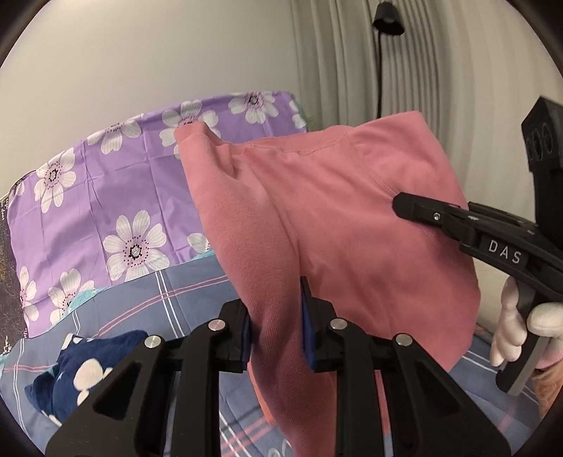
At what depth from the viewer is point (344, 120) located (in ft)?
3.437

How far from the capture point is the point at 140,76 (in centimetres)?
59.3

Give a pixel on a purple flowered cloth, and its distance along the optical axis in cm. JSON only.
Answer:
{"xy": [116, 197], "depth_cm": 57.1}

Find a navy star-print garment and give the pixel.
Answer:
(77, 376)

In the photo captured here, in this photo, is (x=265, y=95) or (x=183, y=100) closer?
(x=183, y=100)

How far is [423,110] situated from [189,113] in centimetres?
97.5

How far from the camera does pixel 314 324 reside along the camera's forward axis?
0.260 ft

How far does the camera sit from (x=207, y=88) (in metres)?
0.804

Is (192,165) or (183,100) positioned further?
(183,100)

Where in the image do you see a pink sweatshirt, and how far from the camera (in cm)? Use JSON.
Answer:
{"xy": [334, 225], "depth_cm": 15.4}

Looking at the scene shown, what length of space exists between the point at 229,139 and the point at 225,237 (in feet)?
2.606

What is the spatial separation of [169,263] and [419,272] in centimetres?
66.2

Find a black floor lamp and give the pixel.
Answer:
(388, 20)

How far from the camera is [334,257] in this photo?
0.478 ft

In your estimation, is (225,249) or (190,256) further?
(190,256)

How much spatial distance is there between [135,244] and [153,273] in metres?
0.186

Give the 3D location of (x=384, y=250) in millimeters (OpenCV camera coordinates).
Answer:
(76, 17, 143)

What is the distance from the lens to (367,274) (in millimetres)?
143

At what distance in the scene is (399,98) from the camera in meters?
0.734

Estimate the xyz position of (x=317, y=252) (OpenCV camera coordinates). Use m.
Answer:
(0.026, 0.017, 0.144)

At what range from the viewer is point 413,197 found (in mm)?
127
